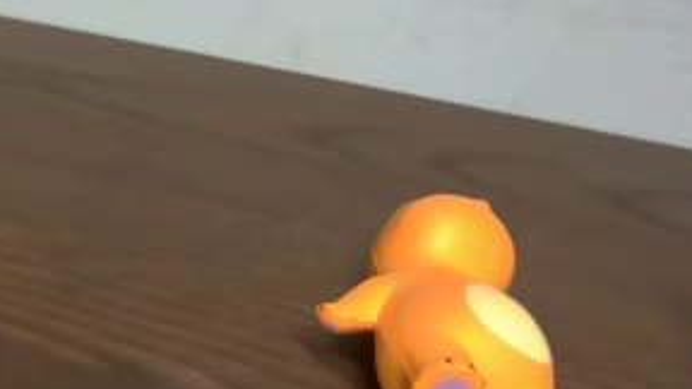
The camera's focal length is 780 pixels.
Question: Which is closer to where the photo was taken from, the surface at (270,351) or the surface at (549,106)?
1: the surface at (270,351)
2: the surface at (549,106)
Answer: 1

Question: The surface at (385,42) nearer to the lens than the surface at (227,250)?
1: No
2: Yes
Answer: 1

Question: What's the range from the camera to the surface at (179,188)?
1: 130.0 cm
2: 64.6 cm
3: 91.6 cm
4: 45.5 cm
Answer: 4

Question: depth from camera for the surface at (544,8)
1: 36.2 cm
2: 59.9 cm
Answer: 2

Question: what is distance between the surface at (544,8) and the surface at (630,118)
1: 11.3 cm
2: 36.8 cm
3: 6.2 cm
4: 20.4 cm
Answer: 1

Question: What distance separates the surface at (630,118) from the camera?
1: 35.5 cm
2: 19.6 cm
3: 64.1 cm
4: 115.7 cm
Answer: 3

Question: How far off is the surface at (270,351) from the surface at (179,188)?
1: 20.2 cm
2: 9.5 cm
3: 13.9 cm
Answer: 3

